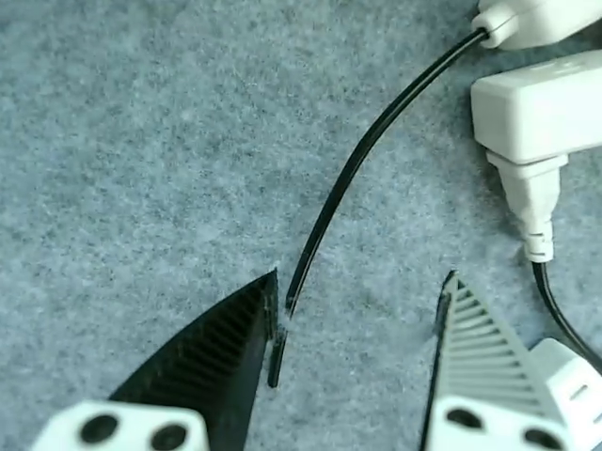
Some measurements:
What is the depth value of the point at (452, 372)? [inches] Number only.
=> 3.3
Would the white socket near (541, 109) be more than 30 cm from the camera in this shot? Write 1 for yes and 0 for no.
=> 0
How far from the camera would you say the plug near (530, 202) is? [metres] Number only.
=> 0.125
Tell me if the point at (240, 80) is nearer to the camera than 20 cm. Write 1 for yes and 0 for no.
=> 1
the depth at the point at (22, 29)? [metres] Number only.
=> 0.123
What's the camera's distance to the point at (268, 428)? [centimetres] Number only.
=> 15.4
